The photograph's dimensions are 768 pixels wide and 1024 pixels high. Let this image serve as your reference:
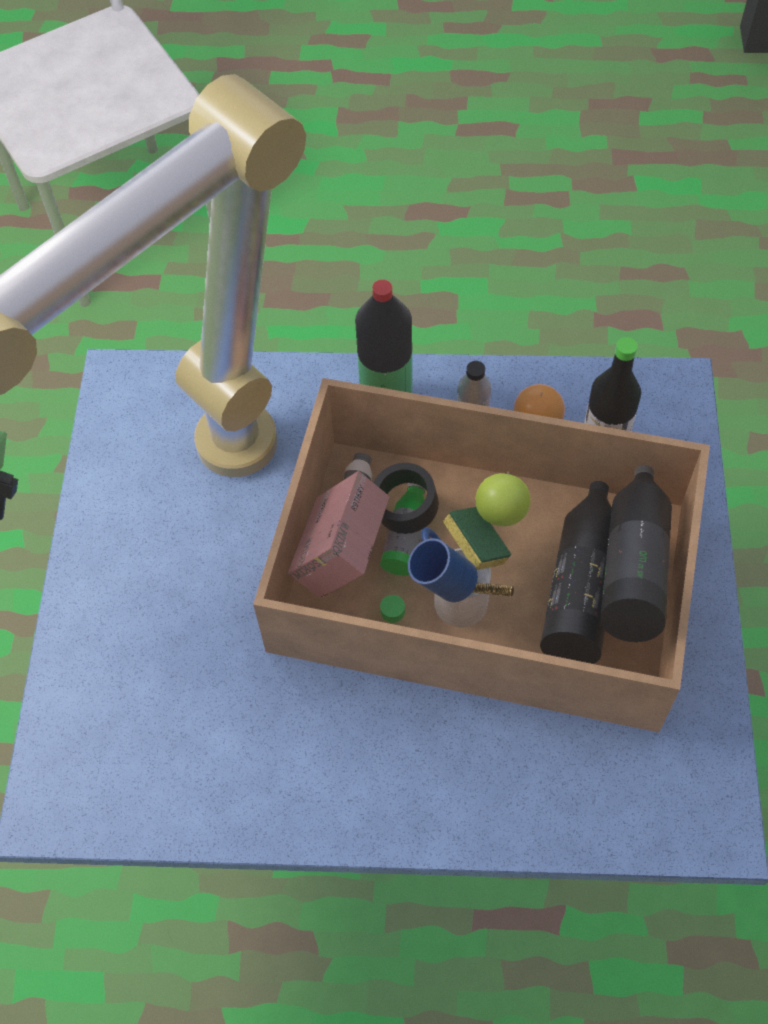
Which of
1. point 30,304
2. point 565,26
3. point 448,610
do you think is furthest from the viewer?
point 565,26

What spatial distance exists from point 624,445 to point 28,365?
2.930 ft

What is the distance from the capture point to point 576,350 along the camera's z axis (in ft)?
10.165

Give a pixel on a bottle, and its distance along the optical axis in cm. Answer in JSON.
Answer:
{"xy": [637, 560], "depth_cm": 177.0}

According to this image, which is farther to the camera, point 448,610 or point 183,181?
point 448,610

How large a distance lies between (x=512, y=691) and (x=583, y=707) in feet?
0.345

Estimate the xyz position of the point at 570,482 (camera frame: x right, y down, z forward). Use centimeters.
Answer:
(30.3, -4.8, 207.2)

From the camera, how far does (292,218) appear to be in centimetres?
332.9

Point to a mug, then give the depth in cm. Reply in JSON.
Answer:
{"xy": [434, 563], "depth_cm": 185.9}

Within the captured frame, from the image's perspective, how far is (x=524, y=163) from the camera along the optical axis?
3406 millimetres

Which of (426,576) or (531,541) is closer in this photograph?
(426,576)

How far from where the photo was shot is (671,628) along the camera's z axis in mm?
1860

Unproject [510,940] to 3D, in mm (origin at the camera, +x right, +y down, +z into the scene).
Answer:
(240, 813, 2422)

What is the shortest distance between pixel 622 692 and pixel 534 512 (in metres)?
0.386

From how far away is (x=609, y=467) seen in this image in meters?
2.008

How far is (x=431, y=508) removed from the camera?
1953mm

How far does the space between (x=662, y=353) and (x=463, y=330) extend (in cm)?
48.5

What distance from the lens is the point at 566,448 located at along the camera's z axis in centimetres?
198.9

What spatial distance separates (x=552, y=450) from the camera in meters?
2.003
